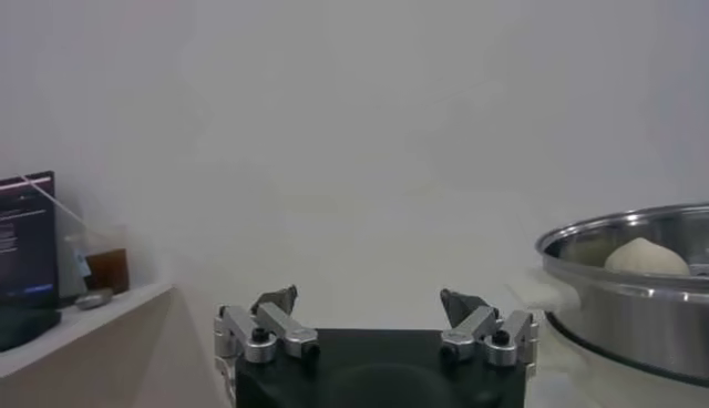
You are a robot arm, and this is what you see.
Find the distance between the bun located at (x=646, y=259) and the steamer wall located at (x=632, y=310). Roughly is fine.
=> around 0.17 metres
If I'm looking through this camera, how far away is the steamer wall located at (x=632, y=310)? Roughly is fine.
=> around 0.27 metres
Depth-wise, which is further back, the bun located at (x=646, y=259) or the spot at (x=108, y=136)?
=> the spot at (x=108, y=136)
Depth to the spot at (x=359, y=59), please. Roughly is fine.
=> around 0.66 metres
